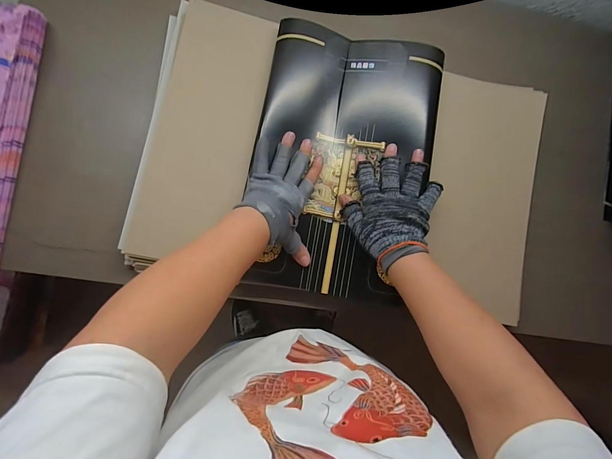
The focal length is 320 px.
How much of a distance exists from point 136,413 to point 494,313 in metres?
0.521

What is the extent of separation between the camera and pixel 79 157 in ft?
1.550

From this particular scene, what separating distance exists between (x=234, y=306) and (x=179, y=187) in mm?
767

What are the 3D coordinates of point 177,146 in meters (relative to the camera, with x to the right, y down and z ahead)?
(-0.190, -0.123, 0.469)

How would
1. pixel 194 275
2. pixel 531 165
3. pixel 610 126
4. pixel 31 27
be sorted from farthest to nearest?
pixel 610 126
pixel 531 165
pixel 31 27
pixel 194 275

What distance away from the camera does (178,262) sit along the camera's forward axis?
0.954 feet

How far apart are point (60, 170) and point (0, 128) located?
0.082 m

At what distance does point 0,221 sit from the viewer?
1.453 feet

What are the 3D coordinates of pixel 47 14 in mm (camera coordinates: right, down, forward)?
(-393, -327, 482)

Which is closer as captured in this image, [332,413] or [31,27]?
[332,413]

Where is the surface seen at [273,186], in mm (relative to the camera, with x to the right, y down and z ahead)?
(-44, -58, 427)

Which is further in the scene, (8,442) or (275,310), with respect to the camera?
(275,310)

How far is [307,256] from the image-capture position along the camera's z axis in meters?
0.467

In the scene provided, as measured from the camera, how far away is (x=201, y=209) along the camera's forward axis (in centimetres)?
49.4

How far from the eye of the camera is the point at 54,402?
18.7cm

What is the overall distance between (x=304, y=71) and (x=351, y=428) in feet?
1.496

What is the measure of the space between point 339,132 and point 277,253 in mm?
209

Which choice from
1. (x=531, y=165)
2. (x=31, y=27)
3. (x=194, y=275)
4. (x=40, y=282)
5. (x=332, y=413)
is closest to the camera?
(x=332, y=413)

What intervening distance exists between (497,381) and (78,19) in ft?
2.384

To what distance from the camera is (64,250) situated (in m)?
0.459

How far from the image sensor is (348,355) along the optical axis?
13.55 inches

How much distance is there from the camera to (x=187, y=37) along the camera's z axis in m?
0.473

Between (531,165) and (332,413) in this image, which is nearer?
(332,413)
